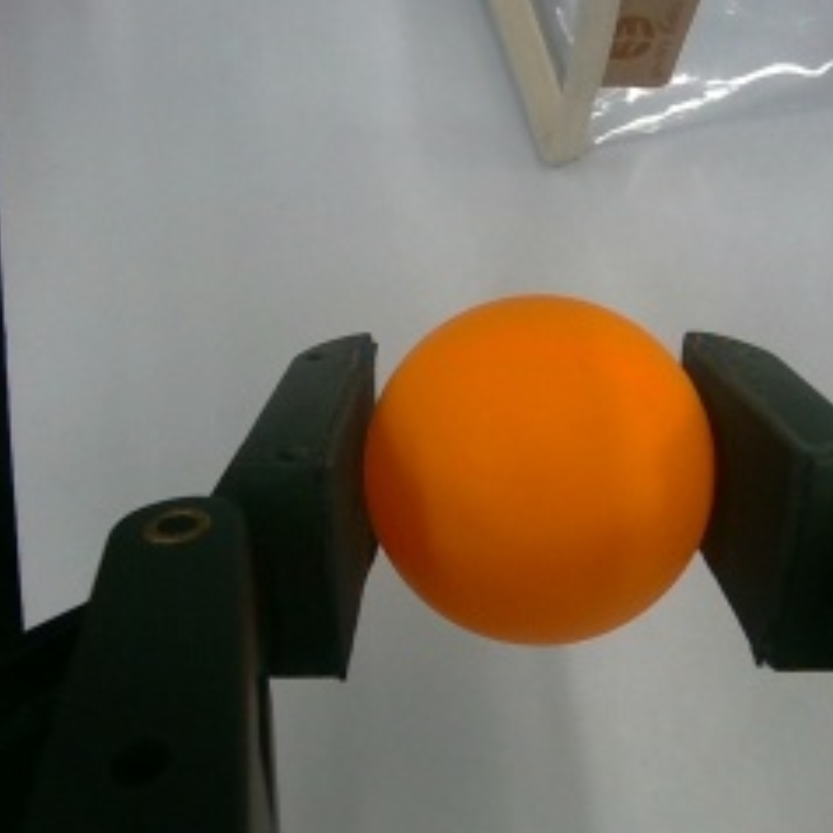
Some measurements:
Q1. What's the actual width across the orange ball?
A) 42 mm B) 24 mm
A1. A) 42 mm

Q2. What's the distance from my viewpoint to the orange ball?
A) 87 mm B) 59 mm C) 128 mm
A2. A) 87 mm

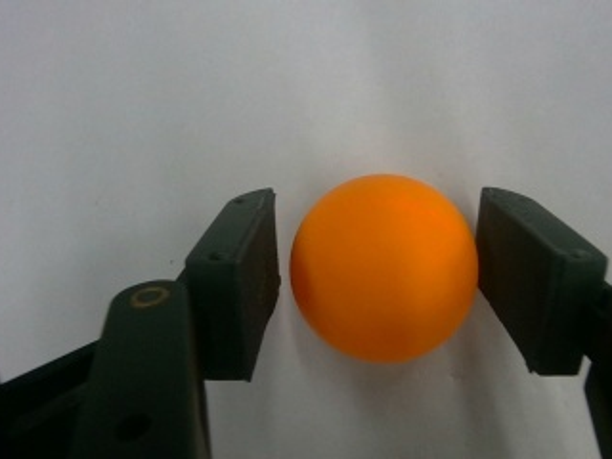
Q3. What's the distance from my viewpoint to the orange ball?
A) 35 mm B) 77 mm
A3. B) 77 mm

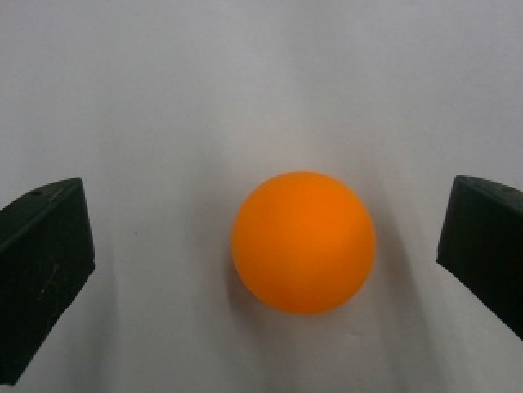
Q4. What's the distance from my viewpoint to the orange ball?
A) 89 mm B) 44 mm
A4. A) 89 mm

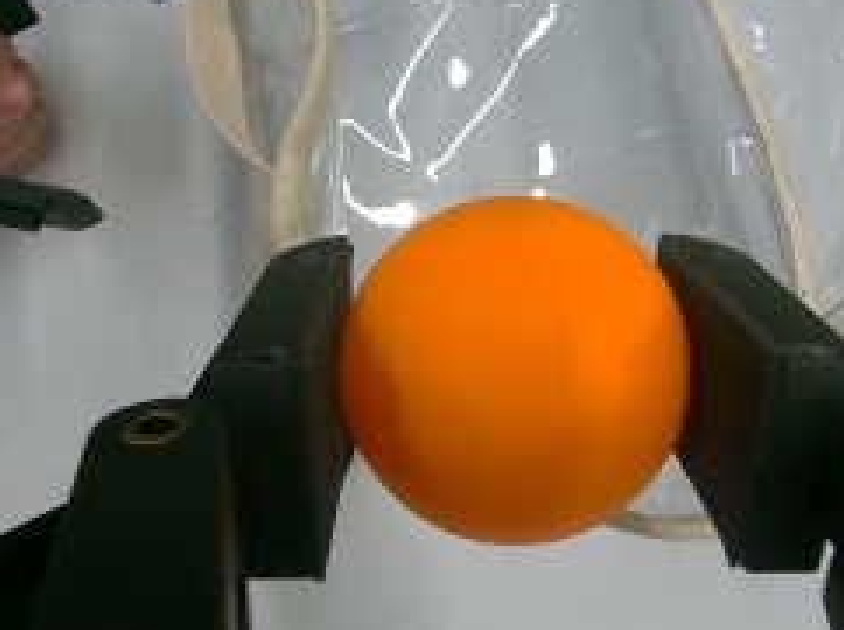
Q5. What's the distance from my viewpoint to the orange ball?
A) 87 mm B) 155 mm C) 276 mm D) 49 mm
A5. A) 87 mm

